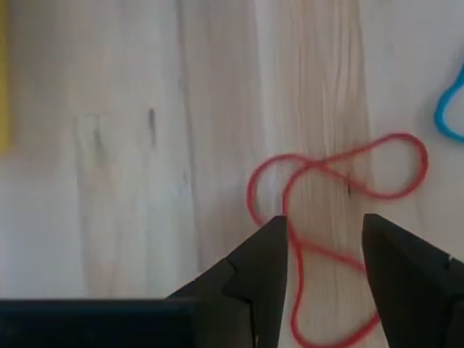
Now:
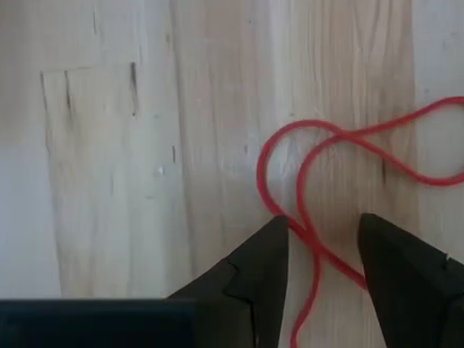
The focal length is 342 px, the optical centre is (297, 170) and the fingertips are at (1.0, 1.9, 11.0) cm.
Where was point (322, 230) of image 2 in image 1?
[304, 236]
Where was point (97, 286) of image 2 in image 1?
[118, 286]
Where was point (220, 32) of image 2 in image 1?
[222, 86]
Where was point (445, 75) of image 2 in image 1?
[390, 117]
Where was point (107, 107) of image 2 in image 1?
[130, 143]
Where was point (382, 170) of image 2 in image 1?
[348, 188]
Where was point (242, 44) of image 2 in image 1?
[239, 95]
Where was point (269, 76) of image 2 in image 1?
[260, 119]
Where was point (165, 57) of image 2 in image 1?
[178, 105]
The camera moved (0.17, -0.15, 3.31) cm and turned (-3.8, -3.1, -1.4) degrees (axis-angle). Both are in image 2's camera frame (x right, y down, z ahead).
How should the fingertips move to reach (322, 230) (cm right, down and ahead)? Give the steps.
In image 1: (304, 236)
Lens distortion: small
Corrected for the turn = (304, 236) rotated by (3.8, 3.1, 1.4) degrees = (321, 213)
Disparity in y = 213 - 230 = -17 px
Pixels from centre = 213 - 170 = 43 px
Depth = (focal length * move down - pixels from centre * move ahead) / disparity = (342 * (-0.15) - 43 * 3.31) / (-17) = (-51.3 - 142.33) / (-17) = -193.63 / (-17) = 11.4 cm
Right of the camera = (x - centre x) * depth / focal length = (322 - 297) * 11.4 / 342 = 0.8 cm
Down from the camera = (y - centre y) * depth / focal length = (230 - 170) * 11.4 / 342 = 2.0 cm
From the fingertips = (right, down, depth) - fingertips = (0.8, 2.0, 11.4) - (1.0, 1.9, 11.0) = (-0.2, 0.1, 0.4) cm
Between the fingers? yes
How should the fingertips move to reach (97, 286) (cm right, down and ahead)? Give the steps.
In image 1: (118, 286)
Lens distortion: small
Corrected for the turn = (118, 286) rotated by (3.8, 3.1, 1.4) degrees = (142, 255)
Disparity in x = 142 - 97 = 45 px
Pixels from centre = 142 - 297 = -155 px
Depth = (focal length * move right - pixels from centre * move ahead) / disparity = (342 * 0.17 - (-155) * 3.31) / 45 = (58.14 - (-513.05)) / 45 = 571.19 / 45 = 12.7 cm
Right of the camera = (x - centre x) * depth / focal length = (97 - 297) * 12.7 / 342 = -7.4 cm
Down from the camera = (y - centre y) * depth / focal length = (286 - 170) * 12.7 / 342 = 4.3 cm
From the fingertips = (right, down, depth) - fingertips = (-7.4, 4.3, 12.7) - (1.0, 1.9, 11.0) = (-8.4, 2.4, 1.7) cm
Between the fingers? no
